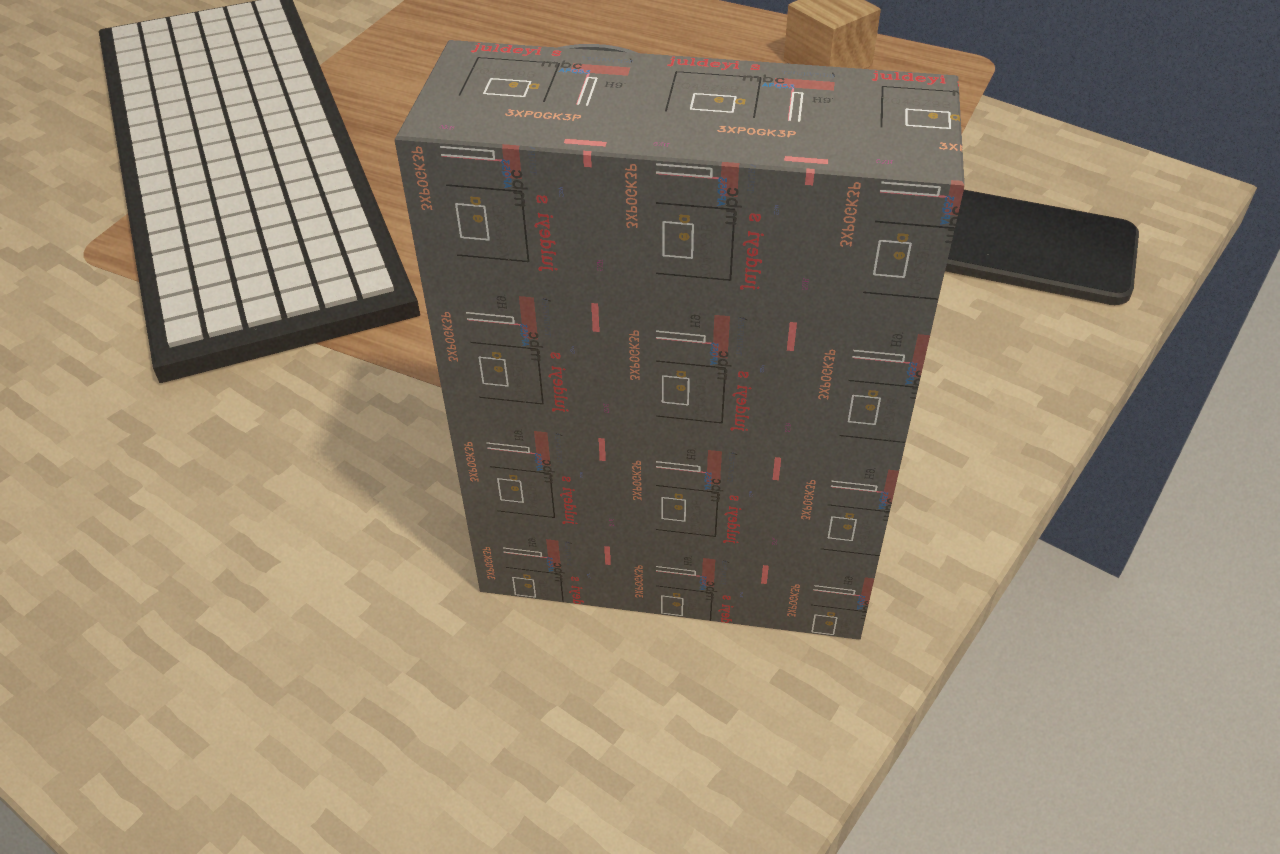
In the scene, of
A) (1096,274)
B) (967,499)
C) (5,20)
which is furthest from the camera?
(5,20)

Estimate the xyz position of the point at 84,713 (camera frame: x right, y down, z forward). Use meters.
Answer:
(-0.212, 0.109, 0.442)

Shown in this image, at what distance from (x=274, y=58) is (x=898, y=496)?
50.5 centimetres

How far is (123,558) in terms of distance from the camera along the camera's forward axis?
0.493 metres

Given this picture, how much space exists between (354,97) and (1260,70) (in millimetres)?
732

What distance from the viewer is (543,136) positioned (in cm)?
32.1

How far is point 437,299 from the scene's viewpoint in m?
0.363

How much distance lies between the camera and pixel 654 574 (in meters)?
0.450

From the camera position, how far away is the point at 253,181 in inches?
25.71

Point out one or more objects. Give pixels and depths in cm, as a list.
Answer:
- keyboard (243,191): 64.7 cm
- cube (831,33): 72.2 cm

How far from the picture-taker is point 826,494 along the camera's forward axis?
0.401 meters

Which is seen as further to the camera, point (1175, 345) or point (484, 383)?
point (1175, 345)

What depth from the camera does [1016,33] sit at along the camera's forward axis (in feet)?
3.497

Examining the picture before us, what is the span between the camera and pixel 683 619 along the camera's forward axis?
18.44 inches

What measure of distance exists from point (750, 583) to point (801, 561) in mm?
25

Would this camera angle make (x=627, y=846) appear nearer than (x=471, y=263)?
No

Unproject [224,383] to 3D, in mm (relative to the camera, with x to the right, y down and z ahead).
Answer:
(-203, -21, 566)

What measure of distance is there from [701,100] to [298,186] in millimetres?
381
